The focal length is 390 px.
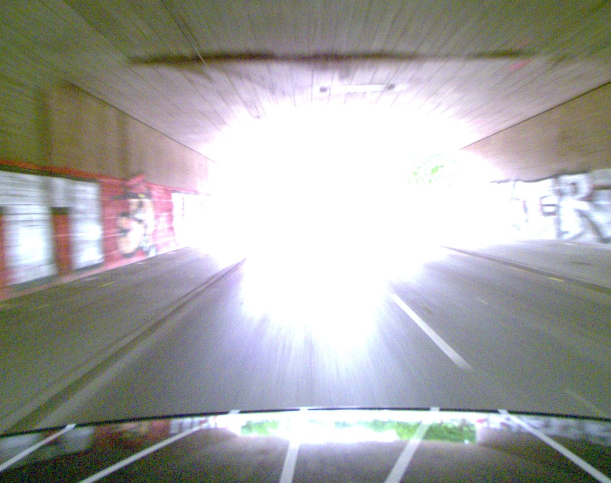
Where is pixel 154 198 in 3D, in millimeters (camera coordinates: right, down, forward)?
(-5433, -1599, 13880)

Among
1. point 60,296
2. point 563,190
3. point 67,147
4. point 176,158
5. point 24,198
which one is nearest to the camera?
point 24,198

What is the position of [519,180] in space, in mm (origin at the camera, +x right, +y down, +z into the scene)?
(8597, -2507, 15508)

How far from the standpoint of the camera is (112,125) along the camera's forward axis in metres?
10.9

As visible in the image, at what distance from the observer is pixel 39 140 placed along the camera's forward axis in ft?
26.1

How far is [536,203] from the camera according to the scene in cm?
1443

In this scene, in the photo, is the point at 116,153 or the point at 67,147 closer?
the point at 67,147

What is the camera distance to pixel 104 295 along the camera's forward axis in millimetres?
7992

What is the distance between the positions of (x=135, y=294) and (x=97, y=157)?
4.49m

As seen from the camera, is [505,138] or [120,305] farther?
[505,138]

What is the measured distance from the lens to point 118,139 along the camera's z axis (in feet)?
37.0

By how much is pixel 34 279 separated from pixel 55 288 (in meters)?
0.66

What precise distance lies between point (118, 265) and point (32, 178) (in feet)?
12.8

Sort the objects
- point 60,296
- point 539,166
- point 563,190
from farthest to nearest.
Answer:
point 539,166
point 563,190
point 60,296

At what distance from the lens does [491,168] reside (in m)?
17.8

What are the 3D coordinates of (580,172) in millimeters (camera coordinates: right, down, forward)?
(8553, -2165, 11944)

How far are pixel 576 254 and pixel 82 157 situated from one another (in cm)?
1351

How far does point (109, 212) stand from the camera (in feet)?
35.1

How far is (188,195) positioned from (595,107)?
607 inches

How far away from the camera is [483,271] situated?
388 inches

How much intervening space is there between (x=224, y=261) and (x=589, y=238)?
37.2 feet

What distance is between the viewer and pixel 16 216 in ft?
24.1
